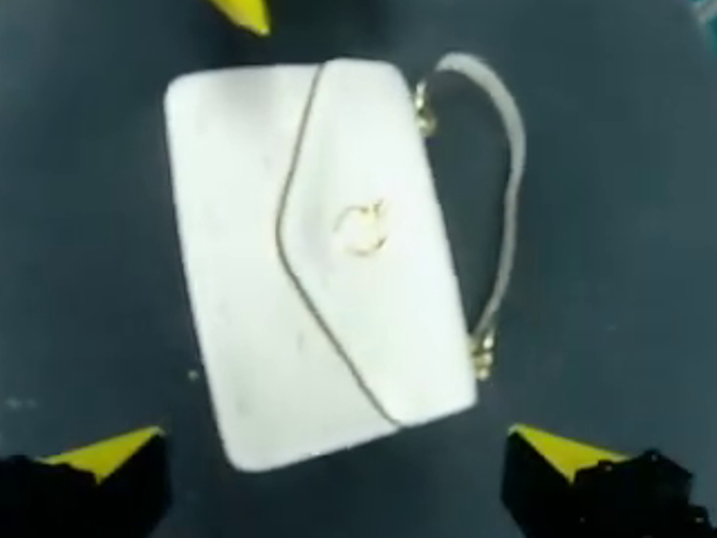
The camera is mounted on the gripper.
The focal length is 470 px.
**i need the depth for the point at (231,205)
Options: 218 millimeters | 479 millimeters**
218 millimeters

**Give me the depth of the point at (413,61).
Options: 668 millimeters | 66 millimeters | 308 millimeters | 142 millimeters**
308 millimeters

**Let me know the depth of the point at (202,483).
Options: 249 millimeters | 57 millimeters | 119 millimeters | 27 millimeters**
249 millimeters

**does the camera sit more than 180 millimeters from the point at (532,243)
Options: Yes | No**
Yes

